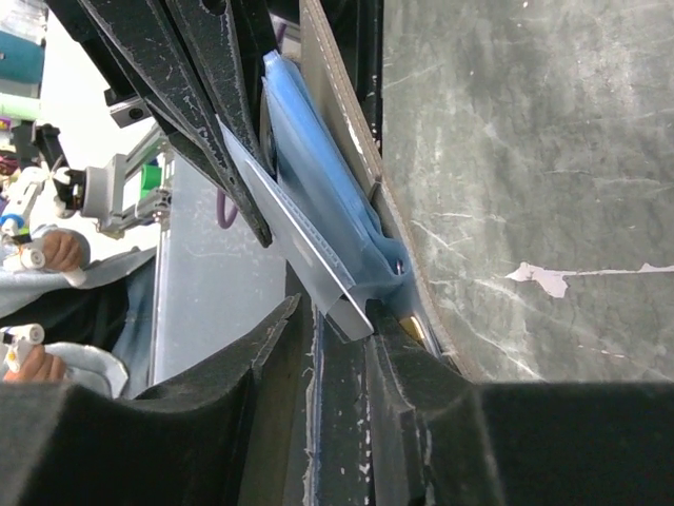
(1) Which is closest to the camera between the point at x=236, y=78 and the point at x=606, y=157?
Solution: point at x=236, y=78
(2) Which is closest to the camera between the point at x=438, y=181 and the point at x=246, y=383?
Solution: point at x=246, y=383
(3) Which is closest to the camera between the point at x=414, y=69 and the point at x=650, y=283?
Solution: point at x=650, y=283
(4) Distance of the point at x=539, y=304 from camera < 0.1 meters? Return a boolean.
Solution: false
(5) Quick check: how far is the point at x=246, y=383 from the point at x=236, y=78 in metres?
Solution: 0.108
